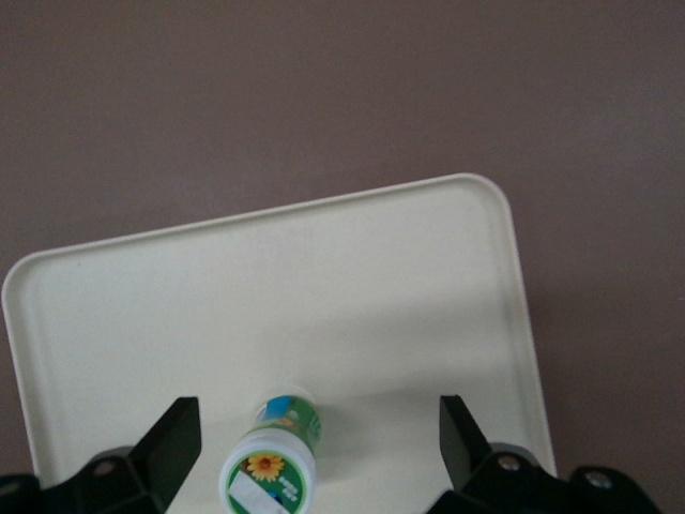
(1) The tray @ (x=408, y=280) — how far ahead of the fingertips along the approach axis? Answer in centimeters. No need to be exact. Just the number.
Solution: 17
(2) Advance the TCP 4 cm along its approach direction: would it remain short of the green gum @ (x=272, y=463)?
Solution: Yes
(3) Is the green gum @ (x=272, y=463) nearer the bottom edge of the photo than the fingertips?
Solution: Yes
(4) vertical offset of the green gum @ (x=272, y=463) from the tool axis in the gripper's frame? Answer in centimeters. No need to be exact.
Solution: down 8
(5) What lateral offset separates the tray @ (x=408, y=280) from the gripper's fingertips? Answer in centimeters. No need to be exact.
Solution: right 6
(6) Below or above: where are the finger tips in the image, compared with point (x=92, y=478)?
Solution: Above
